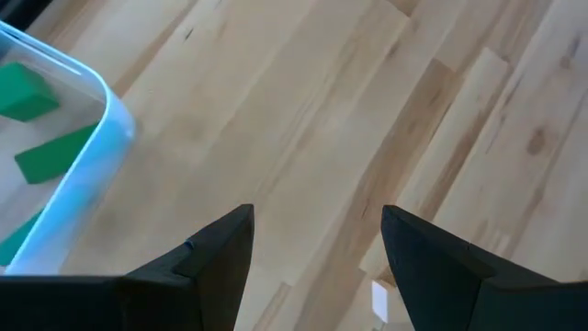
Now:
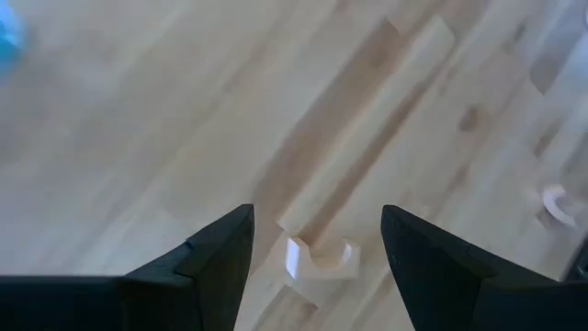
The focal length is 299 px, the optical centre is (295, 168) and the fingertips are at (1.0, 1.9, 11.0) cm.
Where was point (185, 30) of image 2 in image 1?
[259, 101]
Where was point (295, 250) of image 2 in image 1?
[383, 293]
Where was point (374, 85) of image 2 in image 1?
[434, 123]
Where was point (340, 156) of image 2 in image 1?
[411, 195]
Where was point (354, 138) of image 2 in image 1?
[422, 175]
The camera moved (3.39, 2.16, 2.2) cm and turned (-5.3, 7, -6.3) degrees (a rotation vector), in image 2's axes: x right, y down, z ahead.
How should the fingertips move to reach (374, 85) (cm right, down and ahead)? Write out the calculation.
Same point in image 1: (434, 123)
Lens distortion: small
Without the rotation = (434, 123) rotated by (5.3, -7, 6.3) degrees = (399, 110)
Parallax in x = 399 - 374 = 25 px
Pixels from centre = 399 - 295 = 104 px
Depth = (focal length * move right - pixels from centre * move ahead) / parallax = (299 * 3.39 - 104 * 2.2) / 25 = (1013.61 - 228.8) / 25 = 784.81 / 25 = 31.4 cm
Right of the camera = (x - centre x) * depth / focal length = (374 - 295) * 31.4 / 299 = 8.3 cm
Down from the camera = (y - centre y) * depth / focal length = (85 - 168) * 31.4 / 299 = -8.7 cm
From the fingertips = (right, down, depth) - fingertips = (8.3, -8.7, 31.4) - (1.0, 1.9, 11.0) = (7.3, -10.6, 20.4) cm
Is that point where the fingertips would close? no
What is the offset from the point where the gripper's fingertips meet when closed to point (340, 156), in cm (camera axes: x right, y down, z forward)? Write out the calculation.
Same point in image 1: (411, 195)
Lens distortion: small
Without the rotation = (411, 195) rotated by (5.3, -7, 6.3) degrees = (368, 177)
Parallax in x = 368 - 340 = 28 px
Pixels from centre = 368 - 295 = 73 px
Depth = (focal length * move right - pixels from centre * move ahead) / parallax = (299 * 3.39 - 73 * 2.2) / 28 = (1013.61 - 160.6) / 28 = 853.01 / 28 = 30.5 cm
Right of the camera = (x - centre x) * depth / focal length = (340 - 295) * 30.5 / 299 = 4.6 cm
Down from the camera = (y - centre y) * depth / focal length = (156 - 168) * 30.5 / 299 = -1.2 cm
From the fingertips = (right, down, depth) - fingertips = (4.6, -1.2, 30.5) - (1.0, 1.9, 11.0) = (3.6, -3.1, 19.5) cm
Is that point where the fingertips would close? no
